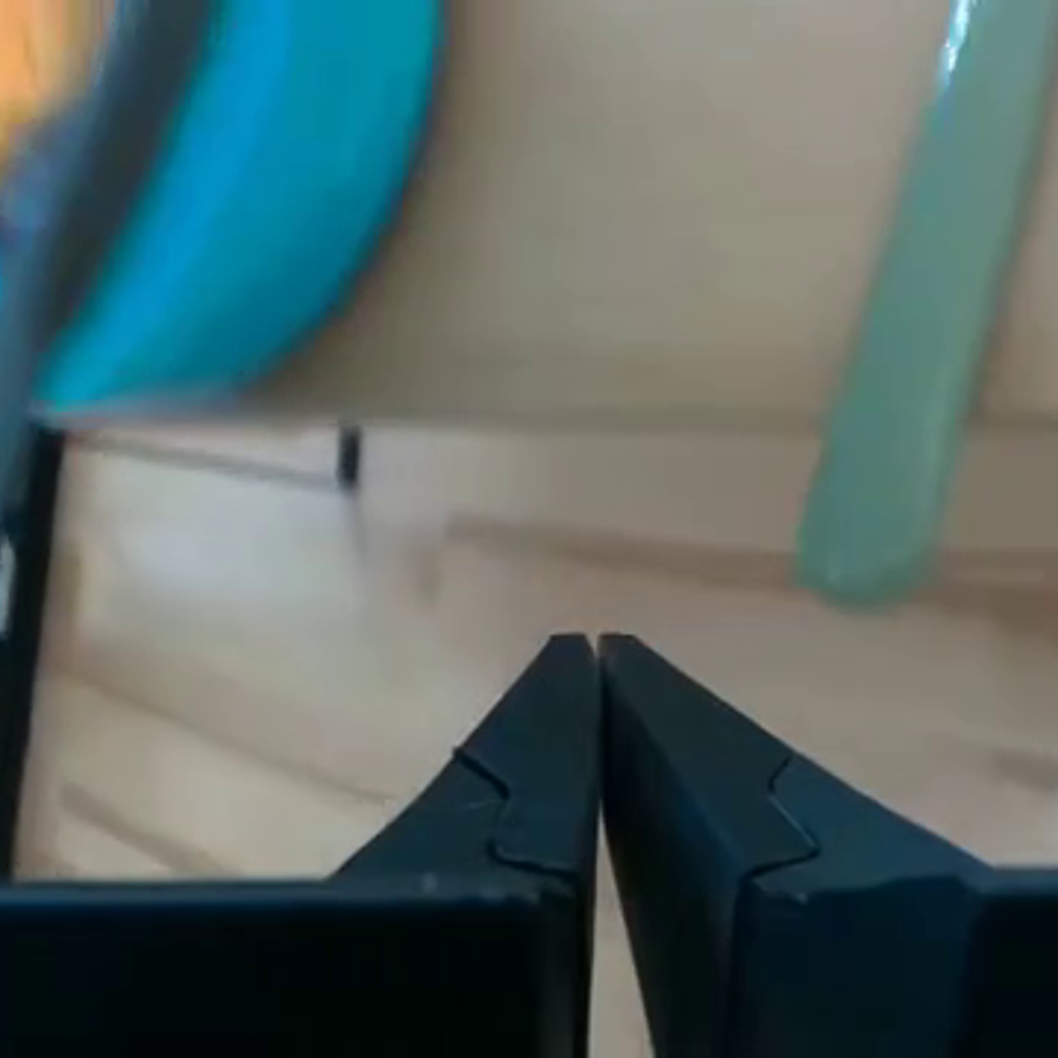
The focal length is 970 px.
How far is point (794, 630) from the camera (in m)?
0.29
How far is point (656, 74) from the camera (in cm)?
16.6
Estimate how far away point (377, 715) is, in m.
0.40
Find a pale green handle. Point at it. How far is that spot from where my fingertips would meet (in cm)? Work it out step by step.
Where the fingertips would meet: at (612, 686), depth ≈ 10.9 cm
Pale green handle: at (933, 304), depth ≈ 13.2 cm
Forward = object depth − fingertip depth = 13.2 − 10.9 = 2.3 cm
Right of the fingertips ≈ 4.7 cm
Down from the fingertips ≈ -4.9 cm
Total distance = √(forward² + right² + down²) = √(2.3² + 4.7² + (-4.9)²) = 7.2 cm
